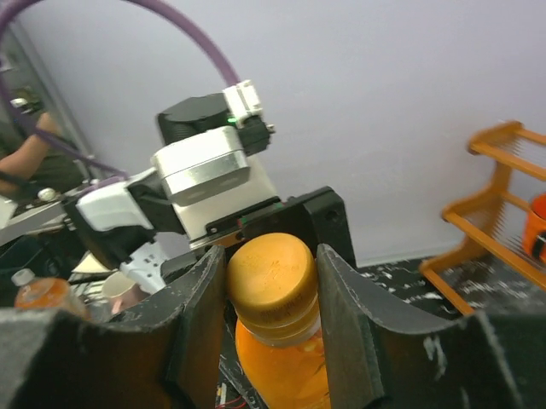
Hey, which is nearer the camera, point (507,288) or point (159,257)?
Answer: Point (159,257).
What's the camera depth reading for point (66,238)? Answer in meters.
Answer: 1.255m.
How far back from the lens is point (339,232)? Answer in meters.
Answer: 0.195m.
Give me the difference in range between point (463,94) and point (272,311), the first being farther. Answer in meters.
Answer: 0.507m.
0.3m — is point (355,37) closer than that to the camera?
Answer: No.
what is distance between point (355,37) and point (339,232)
Answer in meters.
Answer: 0.499m.
Measure the straight-line distance from point (463,94) to point (159,257). Answer in meters.
Answer: 0.623m.
